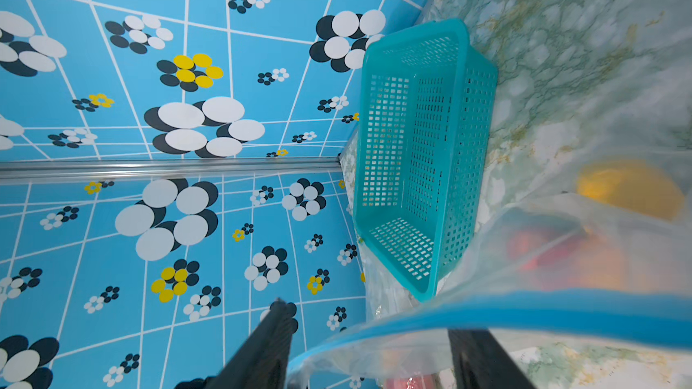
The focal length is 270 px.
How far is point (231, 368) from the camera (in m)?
0.062
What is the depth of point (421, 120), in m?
0.536
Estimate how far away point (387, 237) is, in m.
0.523
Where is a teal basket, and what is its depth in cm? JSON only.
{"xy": [428, 79], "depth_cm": 51.4}
